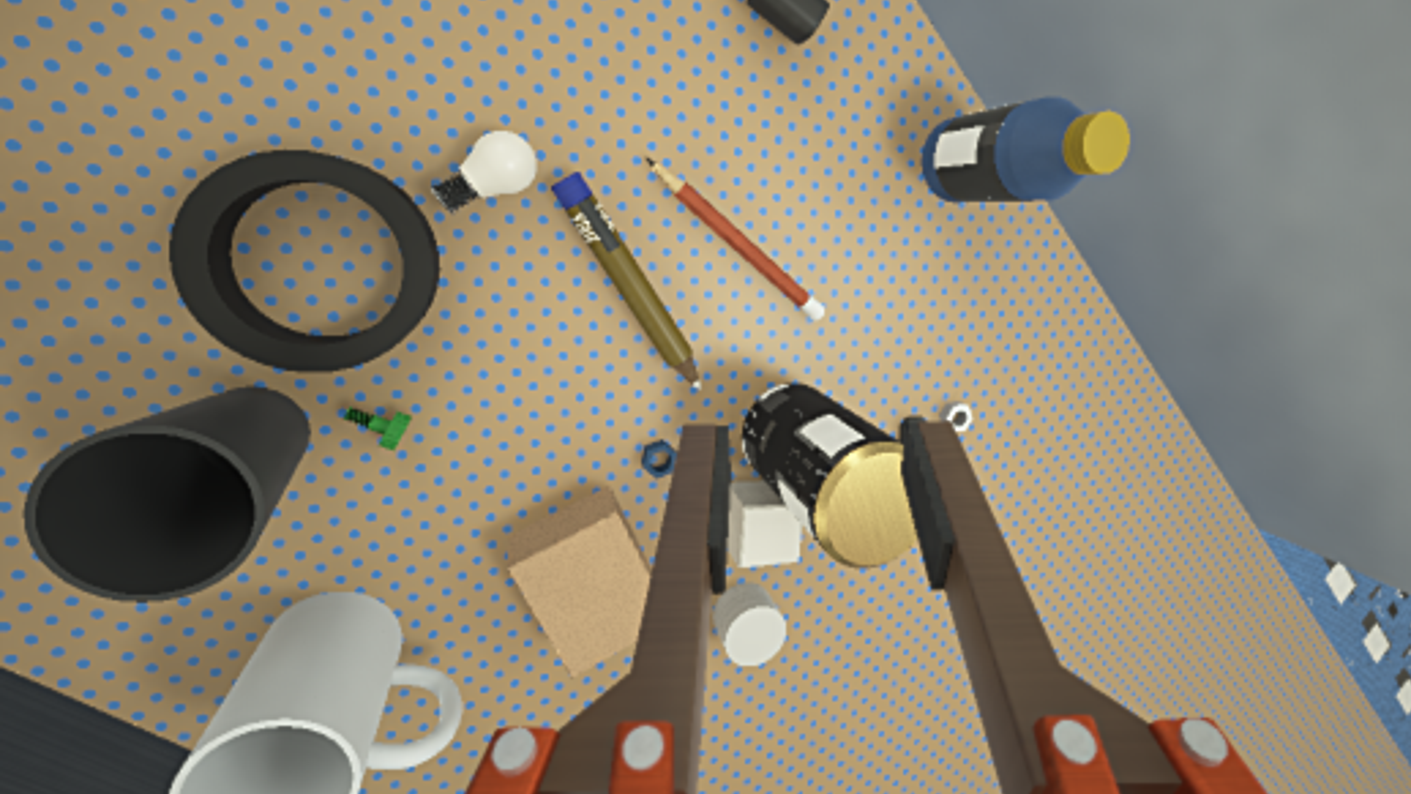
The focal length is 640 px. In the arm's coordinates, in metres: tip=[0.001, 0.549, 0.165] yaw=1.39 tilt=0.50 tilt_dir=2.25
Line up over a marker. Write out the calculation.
Marker: pixel (626, 274)
Where the gripper would land: (636, 298)
Error right in the image ~ -0.004 m
Error up in the image ~ 0.013 m
Image right, in the arm's axes = (cos(yaw), sin(yaw)) = (cos(1.39), sin(1.39)) = (0.180, 0.984)
Image up, in the arm's axes = (-sin(yaw), cos(yaw)) = (-0.984, 0.180)
Move = error right * image right + error up * image up = -0.004 * (0.180, 0.984) + 0.013 * (-0.984, 0.180) = (-0.014, -0.002) m
Target = tip + move = (0.001, 0.549) + (-0.014, -0.002) = (-0.013, 0.547) m
Distance to move = sqrt((-0.014)**2 + (-0.002)**2) = 0.014 m
Lined up to begin with (within 0.02 m)? 0.014 < 0.02, so yes
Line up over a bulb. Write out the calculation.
Bulb: pixel (489, 170)
Where the gripper would land: (636, 298)
Error right in the image ~ -0.068 m
Error up in the image ~ 0.068 m
Image right, in the arm's axes = (cos(yaw), sin(yaw)) = (cos(1.39), sin(1.39)) = (0.180, 0.984)
Image up, in the arm's axes = (-sin(yaw), cos(yaw)) = (-0.984, 0.180)
Move = error right * image right + error up * image up = -0.068 * (0.180, 0.984) + 0.068 * (-0.984, 0.180) = (-0.079, -0.055) m
Target = tip + move = (0.001, 0.549) + (-0.079, -0.055) = (-0.078, 0.494) m
Distance to move = sqrt((-0.079)**2 + (-0.055)**2) = 0.096 m
Lined up to begin with (within 0.02 m)? 0.096 >= 0.02, so no
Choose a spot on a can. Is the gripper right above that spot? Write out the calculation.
Can: pixel (831, 473)
Where the gripper would land: (636, 298)
Error right in the image ~ 0.071 m
Error up in the image ~ -0.075 m
Image right, in the arm's axes = (cos(yaw), sin(yaw)) = (cos(1.39), sin(1.39)) = (0.180, 0.984)
Image up, in the arm's axes = (-sin(yaw), cos(yaw)) = (-0.984, 0.180)
Move = error right * image right + error up * image up = 0.071 * (0.180, 0.984) + (-0.075) * (-0.984, 0.180) = (0.087, 0.056) m
Target = tip + move = (0.001, 0.549) + (0.087, 0.056) = (0.088, 0.605) m
Distance to move = sqrt(0.087**2 + 0.056**2) = 0.103 m
Lined up (within 0.02 m)? 0.103 >= 0.02, so no
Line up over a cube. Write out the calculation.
Cube: pixel (762, 527)
Where the gripper would land: (636, 298)
Error right in the image ~ 0.063 m
Error up in the image ~ -0.141 m
Image right, in the arm's axes = (cos(yaw), sin(yaw)) = (cos(1.39), sin(1.39)) = (0.180, 0.984)
Image up, in the arm's axes = (-sin(yaw), cos(yaw)) = (-0.984, 0.180)
Move = error right * image right + error up * image up = 0.063 * (0.180, 0.984) + (-0.141) * (-0.984, 0.180) = (0.150, 0.037) m
Target = tip + move = (0.001, 0.549) + (0.150, 0.037) = (0.151, 0.586) m
Distance to move = sqrt(0.150**2 + 0.037**2) = 0.154 m
Lined up to begin with (within 0.02 m)? 0.154 >= 0.02, so no
